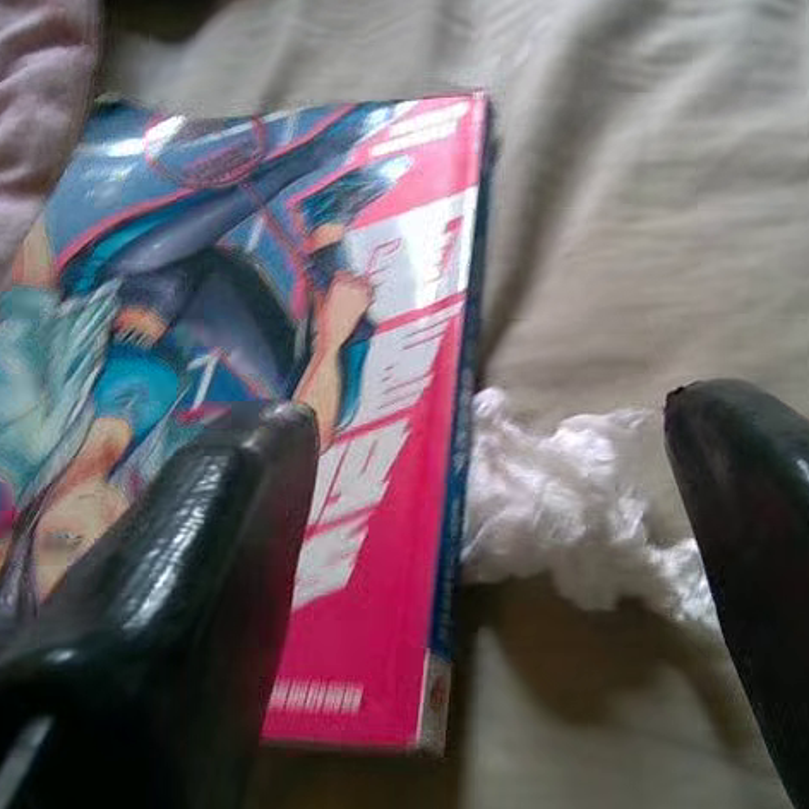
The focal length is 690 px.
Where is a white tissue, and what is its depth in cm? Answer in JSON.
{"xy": [559, 504], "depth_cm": 15.1}
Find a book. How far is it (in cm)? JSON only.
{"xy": [209, 264], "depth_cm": 21.9}
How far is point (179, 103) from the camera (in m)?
0.289
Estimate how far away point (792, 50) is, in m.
0.254
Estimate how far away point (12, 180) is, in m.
0.252
